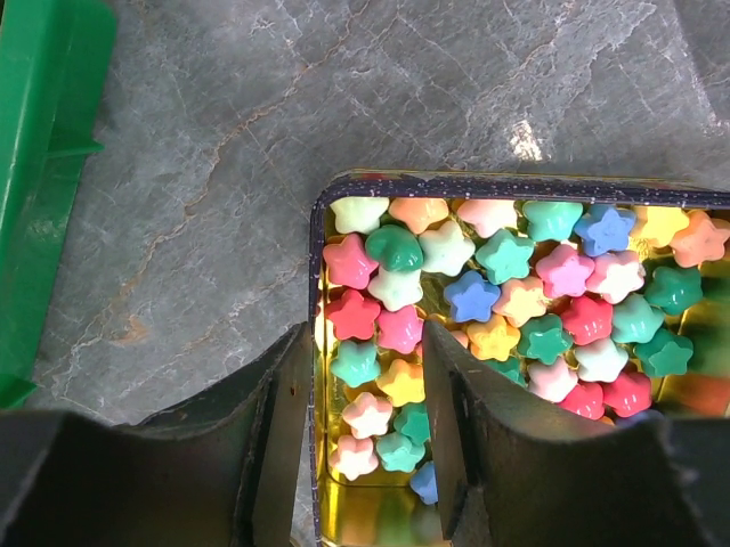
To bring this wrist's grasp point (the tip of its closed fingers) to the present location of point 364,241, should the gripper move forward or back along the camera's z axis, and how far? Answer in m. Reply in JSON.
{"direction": "forward", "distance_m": 0.039}

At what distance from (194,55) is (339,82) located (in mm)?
58

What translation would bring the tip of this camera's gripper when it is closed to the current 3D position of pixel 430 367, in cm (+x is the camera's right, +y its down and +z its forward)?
(1.9, 0.8, -1.9)

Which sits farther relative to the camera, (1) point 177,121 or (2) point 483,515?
(1) point 177,121

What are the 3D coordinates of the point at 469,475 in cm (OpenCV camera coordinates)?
(1.7, 3.5, 7.8)

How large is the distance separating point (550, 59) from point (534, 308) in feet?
0.33

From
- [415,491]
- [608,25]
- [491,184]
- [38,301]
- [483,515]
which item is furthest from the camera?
[415,491]

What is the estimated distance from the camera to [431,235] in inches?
7.31

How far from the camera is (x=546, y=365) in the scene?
209mm

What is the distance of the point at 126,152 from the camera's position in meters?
0.19

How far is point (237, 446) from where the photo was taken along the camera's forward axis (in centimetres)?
6.5

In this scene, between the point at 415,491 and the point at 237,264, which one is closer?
the point at 237,264

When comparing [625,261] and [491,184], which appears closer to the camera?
[491,184]

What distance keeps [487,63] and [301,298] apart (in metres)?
0.13

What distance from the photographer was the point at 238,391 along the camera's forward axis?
0.09m

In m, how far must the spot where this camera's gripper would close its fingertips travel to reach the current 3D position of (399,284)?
0.04

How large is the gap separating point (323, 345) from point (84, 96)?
0.14 meters

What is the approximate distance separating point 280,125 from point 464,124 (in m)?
0.08

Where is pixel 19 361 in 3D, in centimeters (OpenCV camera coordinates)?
(-15.9, 3.9, 20.0)

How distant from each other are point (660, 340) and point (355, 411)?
144 mm

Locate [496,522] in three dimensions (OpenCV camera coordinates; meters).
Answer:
(0.019, 0.037, 0.066)

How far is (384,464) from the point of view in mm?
222

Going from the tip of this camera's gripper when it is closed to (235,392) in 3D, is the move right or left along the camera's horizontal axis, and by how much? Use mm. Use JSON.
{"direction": "left", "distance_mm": 24}

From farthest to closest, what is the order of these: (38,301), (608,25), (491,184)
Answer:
(38,301) → (608,25) → (491,184)

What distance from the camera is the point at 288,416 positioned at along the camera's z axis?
3.99 inches

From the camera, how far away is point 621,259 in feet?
0.61

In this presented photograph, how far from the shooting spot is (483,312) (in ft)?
0.64
